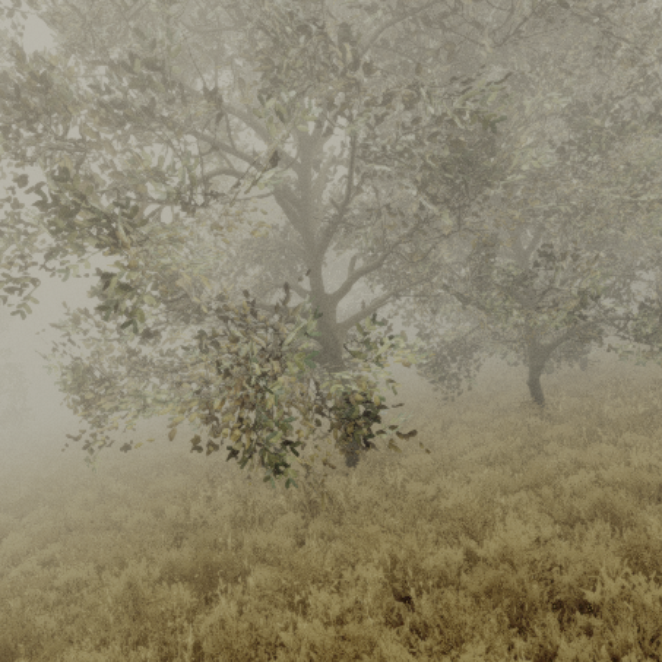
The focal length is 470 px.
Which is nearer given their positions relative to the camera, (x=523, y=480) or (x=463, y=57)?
(x=523, y=480)

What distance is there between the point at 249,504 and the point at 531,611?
156 inches

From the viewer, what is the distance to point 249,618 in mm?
4817

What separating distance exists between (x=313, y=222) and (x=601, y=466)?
7.67 metres

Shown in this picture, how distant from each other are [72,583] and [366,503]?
14.5 ft

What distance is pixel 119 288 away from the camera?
5541 millimetres

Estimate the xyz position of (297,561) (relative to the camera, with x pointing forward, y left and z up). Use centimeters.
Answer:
(535, 41, -266)

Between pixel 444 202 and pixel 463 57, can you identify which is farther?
pixel 463 57

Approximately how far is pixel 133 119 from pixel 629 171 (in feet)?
29.6

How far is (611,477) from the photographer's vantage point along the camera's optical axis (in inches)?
296

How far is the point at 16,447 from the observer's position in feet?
83.7

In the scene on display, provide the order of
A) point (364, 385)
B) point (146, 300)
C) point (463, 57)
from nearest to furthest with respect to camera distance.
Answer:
point (146, 300) → point (364, 385) → point (463, 57)

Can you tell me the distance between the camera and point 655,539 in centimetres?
497

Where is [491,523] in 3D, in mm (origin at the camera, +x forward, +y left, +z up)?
(6046, -1990, -2428)

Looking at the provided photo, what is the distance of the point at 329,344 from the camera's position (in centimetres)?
1060

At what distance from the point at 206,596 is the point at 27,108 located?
6623 millimetres

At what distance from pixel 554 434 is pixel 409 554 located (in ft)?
19.4

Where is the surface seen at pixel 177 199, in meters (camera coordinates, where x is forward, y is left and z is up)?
(6.26, 2.12, 1.80)

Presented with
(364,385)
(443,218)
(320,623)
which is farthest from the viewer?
(443,218)

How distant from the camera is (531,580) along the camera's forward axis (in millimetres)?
4680

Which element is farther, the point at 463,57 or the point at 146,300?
the point at 463,57

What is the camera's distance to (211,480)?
10.1 m

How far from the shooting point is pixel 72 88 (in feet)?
20.6
